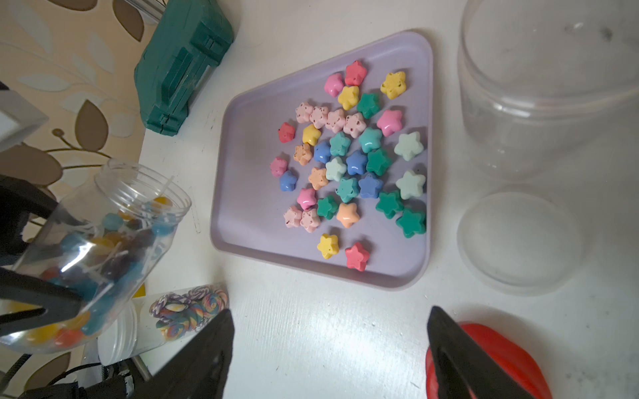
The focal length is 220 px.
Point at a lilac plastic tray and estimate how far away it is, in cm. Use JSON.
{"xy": [249, 231], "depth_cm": 30.1}
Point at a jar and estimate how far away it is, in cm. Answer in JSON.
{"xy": [158, 319], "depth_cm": 24.5}
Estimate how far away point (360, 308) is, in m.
0.21
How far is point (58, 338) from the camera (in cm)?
16.6
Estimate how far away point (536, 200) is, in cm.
15.5
